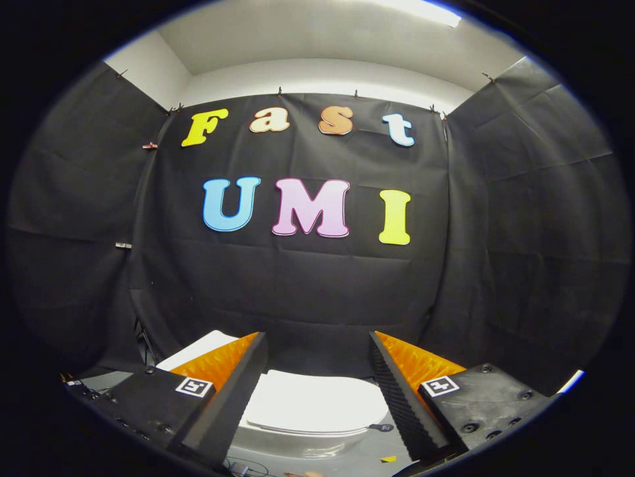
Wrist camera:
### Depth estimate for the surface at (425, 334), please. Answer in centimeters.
Depth: 104.1 centimetres.

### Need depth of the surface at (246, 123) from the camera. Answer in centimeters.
Close to 110.3 centimetres.

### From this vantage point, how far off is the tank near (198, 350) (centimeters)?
51.6 centimetres or so.

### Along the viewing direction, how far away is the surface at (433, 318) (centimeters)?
That's 102.9 centimetres.

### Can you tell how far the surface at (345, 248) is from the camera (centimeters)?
Approximately 100.5 centimetres.

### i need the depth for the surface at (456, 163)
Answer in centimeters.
105.8 centimetres or so.

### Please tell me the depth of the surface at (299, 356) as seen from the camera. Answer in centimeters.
95.4 centimetres or so.

